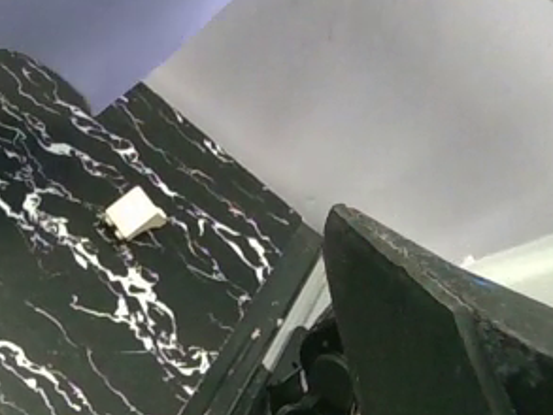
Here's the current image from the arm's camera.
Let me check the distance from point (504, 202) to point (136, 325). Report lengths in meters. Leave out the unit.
0.401

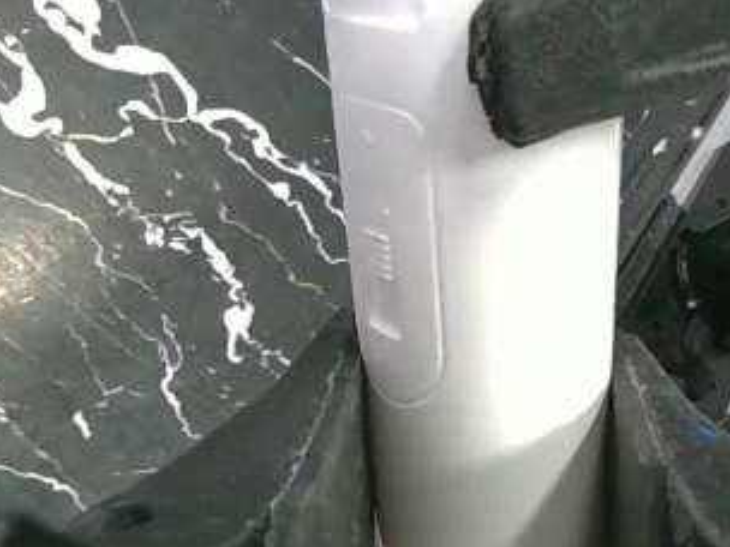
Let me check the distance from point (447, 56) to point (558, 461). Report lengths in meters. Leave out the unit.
0.054

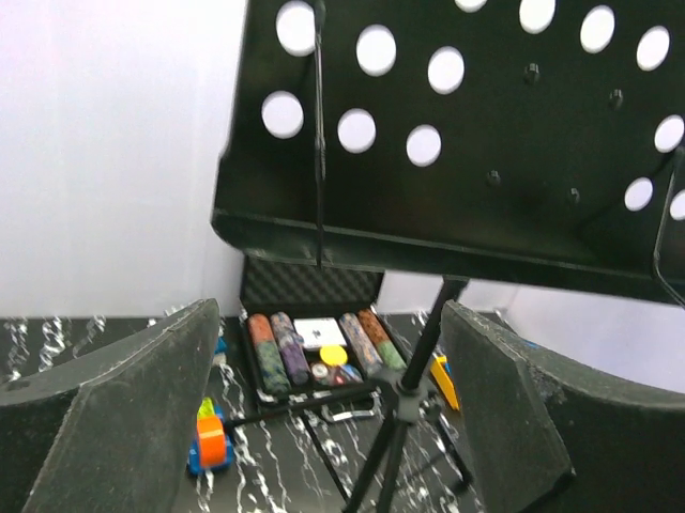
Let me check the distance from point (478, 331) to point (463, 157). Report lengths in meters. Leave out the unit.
0.170

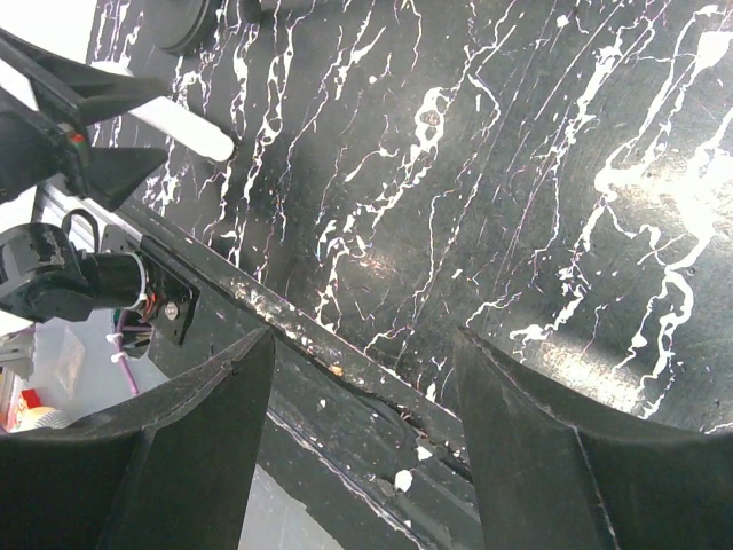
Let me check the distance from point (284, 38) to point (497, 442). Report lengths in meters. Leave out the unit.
0.399

